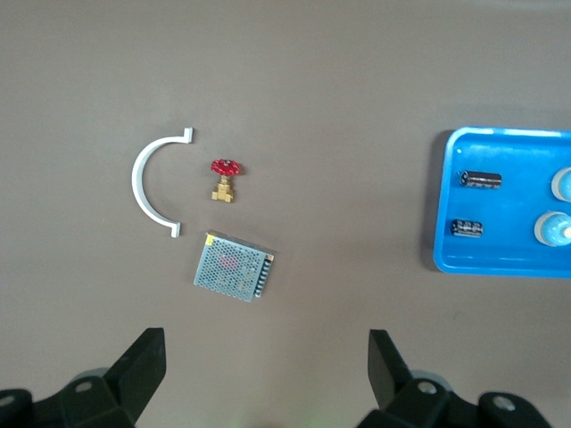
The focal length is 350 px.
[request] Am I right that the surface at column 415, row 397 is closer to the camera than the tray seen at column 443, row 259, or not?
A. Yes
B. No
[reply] A
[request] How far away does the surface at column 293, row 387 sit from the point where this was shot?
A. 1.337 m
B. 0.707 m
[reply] B
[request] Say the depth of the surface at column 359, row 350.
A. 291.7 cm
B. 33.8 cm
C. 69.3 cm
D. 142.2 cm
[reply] C
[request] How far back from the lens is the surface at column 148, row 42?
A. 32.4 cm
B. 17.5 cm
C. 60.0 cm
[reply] C
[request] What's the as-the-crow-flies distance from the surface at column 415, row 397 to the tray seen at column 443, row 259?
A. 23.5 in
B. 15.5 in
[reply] A
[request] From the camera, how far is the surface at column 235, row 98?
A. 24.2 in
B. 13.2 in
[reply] A
